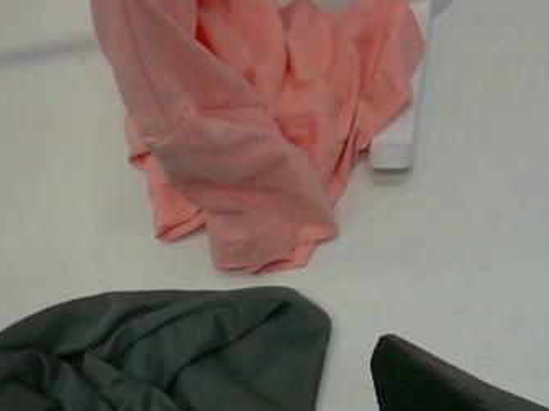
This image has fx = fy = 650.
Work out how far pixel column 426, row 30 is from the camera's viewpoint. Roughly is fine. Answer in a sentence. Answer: The z-distance from the camera to pixel column 426, row 30 is 55 cm.
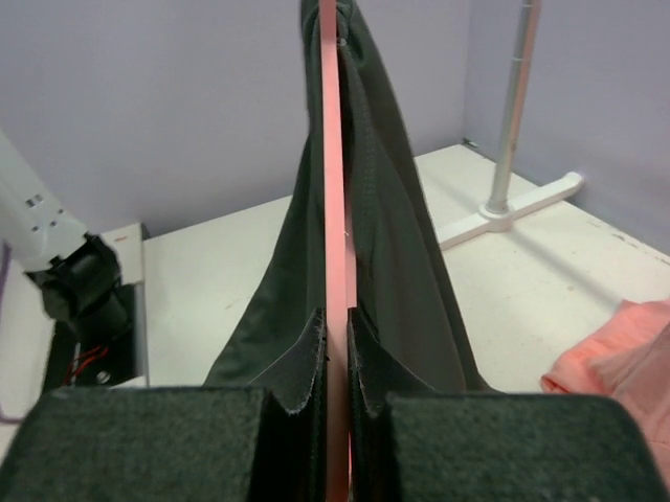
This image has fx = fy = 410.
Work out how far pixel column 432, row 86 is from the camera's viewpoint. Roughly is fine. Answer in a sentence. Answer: The z-distance from the camera to pixel column 432, row 86 is 88 cm.
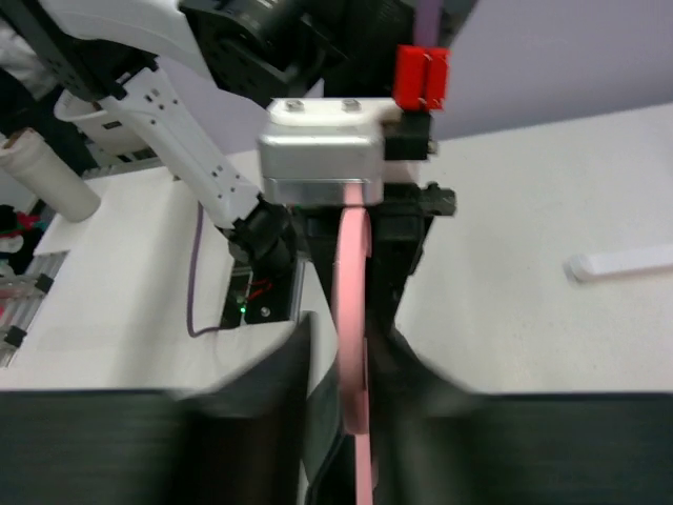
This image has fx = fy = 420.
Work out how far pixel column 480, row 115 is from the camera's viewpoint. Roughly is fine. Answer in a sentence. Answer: The z-distance from the camera to pixel column 480, row 115 is 75 cm.
